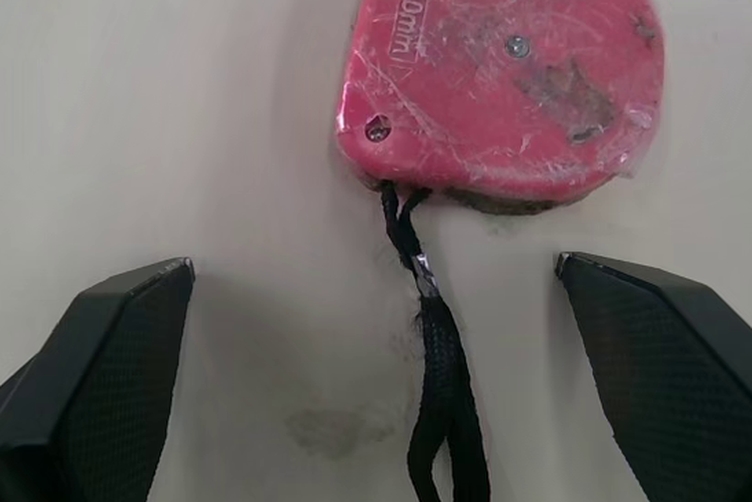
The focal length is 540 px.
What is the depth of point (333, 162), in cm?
11.2
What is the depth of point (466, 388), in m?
0.098
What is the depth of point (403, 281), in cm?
10.6
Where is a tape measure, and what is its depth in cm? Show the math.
Pixel: (501, 72)
Edges: (353, 33), (662, 88)
Size in pixels = √((662 − 353)² + (88 − 33)²) = 314 px
Physical size ≈ 5.8 cm
Depth = focal length × physical size ÷ size in pixels = 540 × 5.8 ÷ 314 = 10.0 cm
